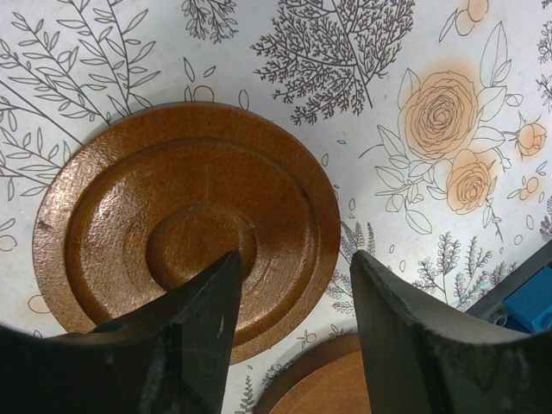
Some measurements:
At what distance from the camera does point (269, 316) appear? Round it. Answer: about 16 cm
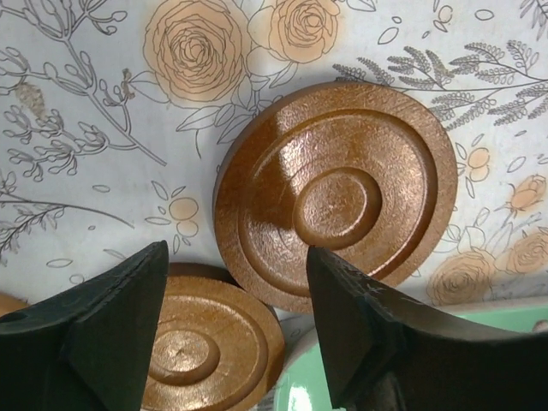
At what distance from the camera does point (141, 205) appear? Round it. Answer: about 16 cm
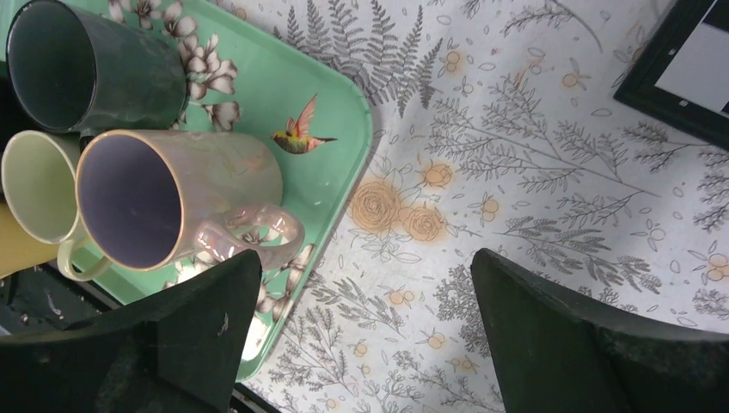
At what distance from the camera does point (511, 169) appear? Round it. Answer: about 26 cm
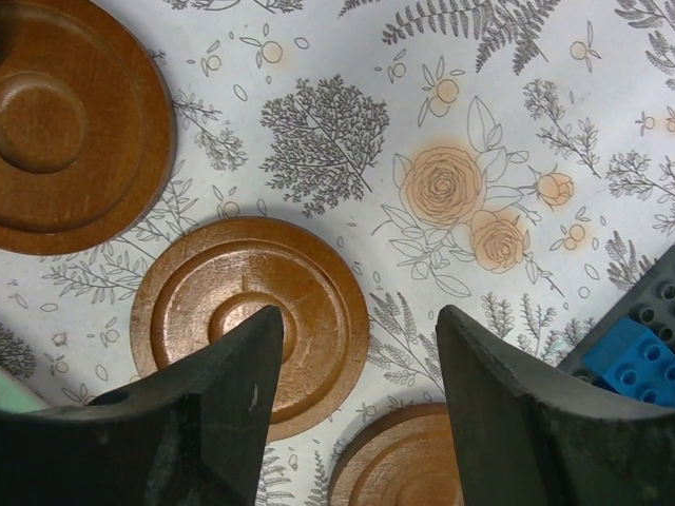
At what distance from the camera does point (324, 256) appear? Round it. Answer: about 21 cm
